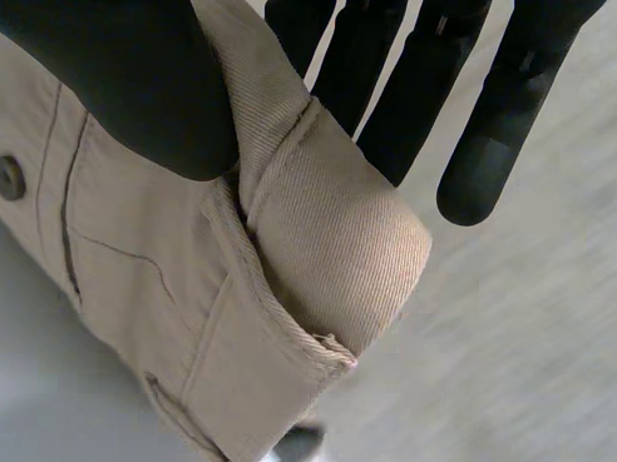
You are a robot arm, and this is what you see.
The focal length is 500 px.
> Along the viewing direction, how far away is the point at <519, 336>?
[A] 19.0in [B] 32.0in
A
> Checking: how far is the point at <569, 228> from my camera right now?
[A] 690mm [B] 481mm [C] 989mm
B
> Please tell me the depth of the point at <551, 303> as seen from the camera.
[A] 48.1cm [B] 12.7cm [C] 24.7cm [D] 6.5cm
A
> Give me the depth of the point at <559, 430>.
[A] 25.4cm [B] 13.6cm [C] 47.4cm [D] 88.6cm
C
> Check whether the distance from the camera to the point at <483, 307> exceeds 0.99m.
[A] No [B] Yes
A
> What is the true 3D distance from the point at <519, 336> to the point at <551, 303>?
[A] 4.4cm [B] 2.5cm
A
